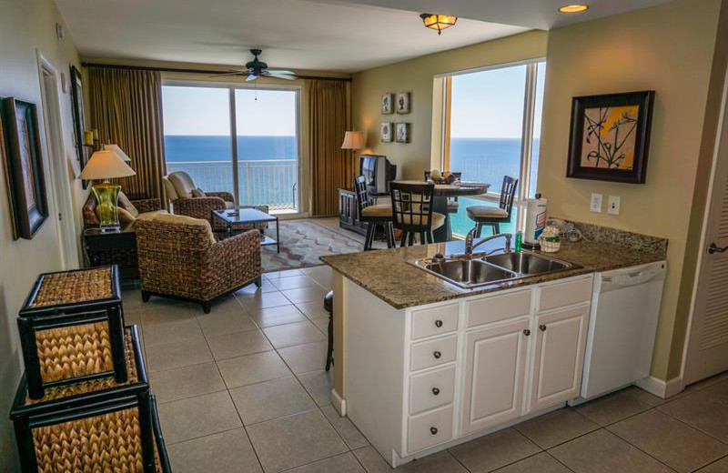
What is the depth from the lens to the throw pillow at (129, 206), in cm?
592.6
